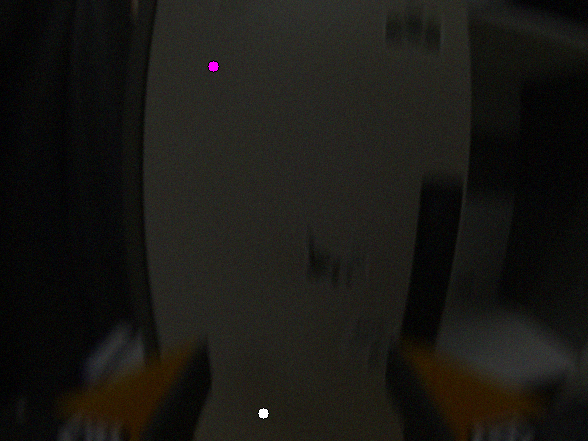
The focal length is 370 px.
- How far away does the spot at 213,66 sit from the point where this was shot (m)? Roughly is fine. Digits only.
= 0.23
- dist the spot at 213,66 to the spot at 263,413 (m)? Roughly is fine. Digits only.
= 0.36
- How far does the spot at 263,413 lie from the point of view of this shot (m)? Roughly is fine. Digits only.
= 0.31
